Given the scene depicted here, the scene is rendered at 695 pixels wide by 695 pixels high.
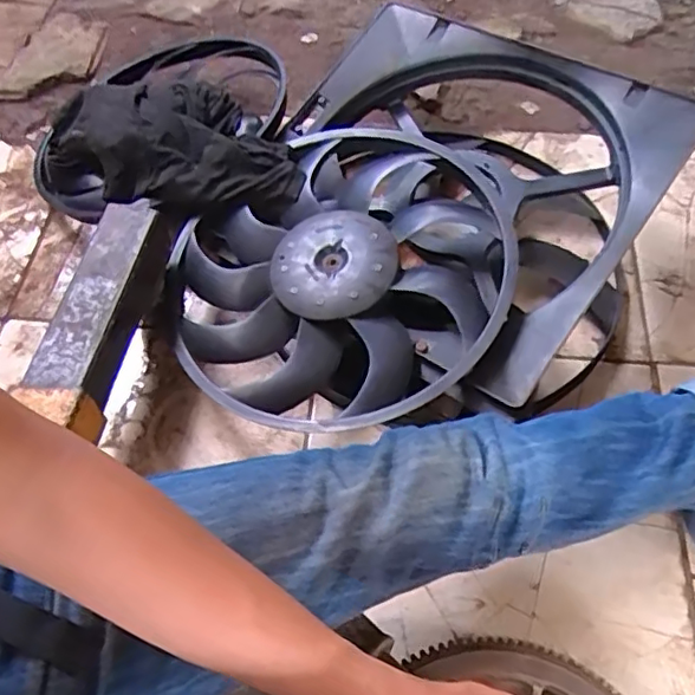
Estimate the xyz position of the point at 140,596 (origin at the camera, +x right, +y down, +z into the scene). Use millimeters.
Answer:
(-110, 132, 350)

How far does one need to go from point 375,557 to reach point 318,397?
0.31 meters

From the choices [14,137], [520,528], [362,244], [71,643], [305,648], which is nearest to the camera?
[305,648]

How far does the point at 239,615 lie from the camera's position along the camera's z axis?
358 mm

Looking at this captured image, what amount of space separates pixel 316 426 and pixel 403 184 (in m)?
0.35

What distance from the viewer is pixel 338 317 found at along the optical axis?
0.72m

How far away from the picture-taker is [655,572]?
680 millimetres

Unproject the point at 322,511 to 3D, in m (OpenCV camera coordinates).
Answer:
(-0.018, 0.117, 0.474)

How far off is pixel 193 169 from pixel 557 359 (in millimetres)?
502

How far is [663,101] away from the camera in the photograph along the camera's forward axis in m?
0.76

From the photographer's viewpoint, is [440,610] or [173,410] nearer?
[440,610]

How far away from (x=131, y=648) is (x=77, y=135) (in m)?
0.69

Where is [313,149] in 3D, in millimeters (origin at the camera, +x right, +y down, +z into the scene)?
(-43, -255, 851)

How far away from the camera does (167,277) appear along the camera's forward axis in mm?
779

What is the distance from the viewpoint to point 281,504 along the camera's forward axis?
1.539 ft

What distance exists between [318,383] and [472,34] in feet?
1.65

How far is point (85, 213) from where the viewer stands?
85.3 centimetres

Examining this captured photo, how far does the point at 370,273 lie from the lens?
730 millimetres

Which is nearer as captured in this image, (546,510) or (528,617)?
(546,510)

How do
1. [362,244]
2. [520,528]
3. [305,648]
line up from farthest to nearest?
1. [362,244]
2. [520,528]
3. [305,648]

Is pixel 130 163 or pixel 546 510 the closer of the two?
pixel 546 510

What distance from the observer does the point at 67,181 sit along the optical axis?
89.6cm

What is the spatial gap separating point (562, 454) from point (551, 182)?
1.295 ft
